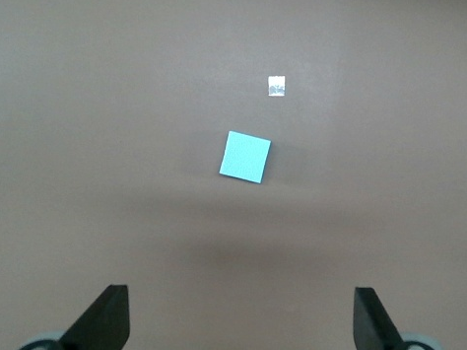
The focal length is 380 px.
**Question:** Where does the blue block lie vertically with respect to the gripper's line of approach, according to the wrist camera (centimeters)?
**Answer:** Up 2.8 cm.

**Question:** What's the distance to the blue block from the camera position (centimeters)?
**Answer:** 53.0 cm.

